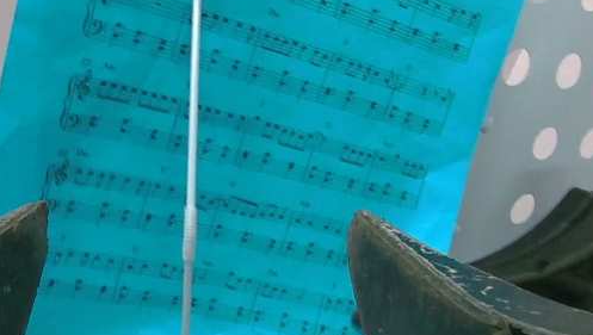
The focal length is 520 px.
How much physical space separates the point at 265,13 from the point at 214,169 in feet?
0.219

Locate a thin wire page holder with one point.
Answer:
(193, 166)

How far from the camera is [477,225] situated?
12.74 inches

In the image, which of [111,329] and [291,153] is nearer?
[111,329]

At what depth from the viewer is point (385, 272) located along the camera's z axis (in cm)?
12.0

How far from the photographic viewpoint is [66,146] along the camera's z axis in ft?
0.602

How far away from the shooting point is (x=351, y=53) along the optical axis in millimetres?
226

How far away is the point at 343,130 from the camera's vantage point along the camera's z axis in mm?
235

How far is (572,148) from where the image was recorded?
0.340m

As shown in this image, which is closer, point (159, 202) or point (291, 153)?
point (159, 202)

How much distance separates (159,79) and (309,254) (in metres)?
0.106

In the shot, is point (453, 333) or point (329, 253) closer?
point (453, 333)

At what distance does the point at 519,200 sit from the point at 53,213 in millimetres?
270

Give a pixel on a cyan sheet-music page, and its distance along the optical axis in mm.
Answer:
(285, 82), 218 mm

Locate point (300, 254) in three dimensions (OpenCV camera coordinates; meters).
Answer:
(0.001, 0.040, 0.239)

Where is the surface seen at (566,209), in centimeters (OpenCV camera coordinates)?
(12.1, 1.9, 25.5)

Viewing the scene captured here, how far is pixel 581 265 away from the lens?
22.4cm

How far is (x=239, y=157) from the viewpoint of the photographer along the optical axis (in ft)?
0.715

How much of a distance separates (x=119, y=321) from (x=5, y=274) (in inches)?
4.02
